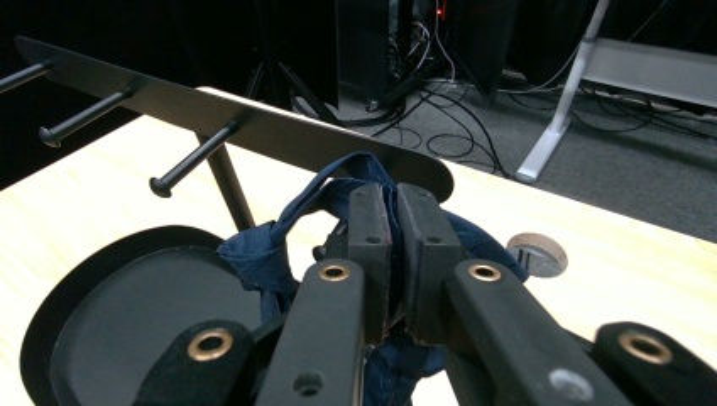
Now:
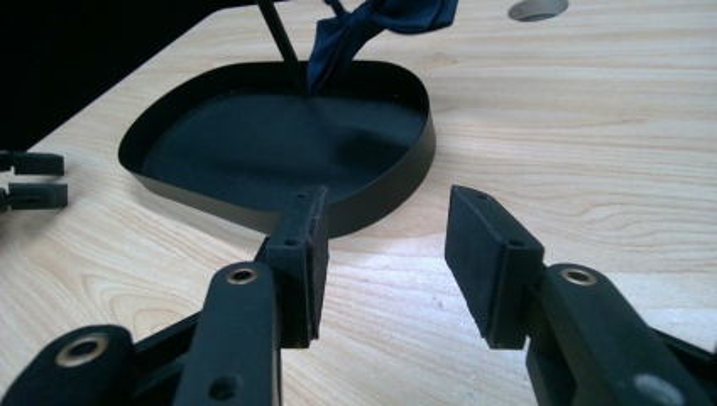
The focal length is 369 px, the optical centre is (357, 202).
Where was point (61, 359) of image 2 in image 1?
on the gripper
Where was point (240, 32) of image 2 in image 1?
hidden
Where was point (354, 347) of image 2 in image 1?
out of view
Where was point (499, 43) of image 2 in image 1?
hidden
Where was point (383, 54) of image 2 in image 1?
hidden
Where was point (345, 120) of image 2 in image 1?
hidden
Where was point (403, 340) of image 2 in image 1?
out of view
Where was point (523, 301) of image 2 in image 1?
on the gripper
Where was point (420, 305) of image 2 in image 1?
out of view
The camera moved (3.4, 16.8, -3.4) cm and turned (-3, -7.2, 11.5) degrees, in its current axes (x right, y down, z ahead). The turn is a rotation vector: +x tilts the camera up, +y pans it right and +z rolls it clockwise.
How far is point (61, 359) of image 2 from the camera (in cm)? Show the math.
Same point in image 1: it moves with the camera, so can't triangulate
Estimated depth: about 5.2 cm
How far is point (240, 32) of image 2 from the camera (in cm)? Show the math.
Same point in image 1: hidden, so can't triangulate
Estimated depth: about 53.5 cm
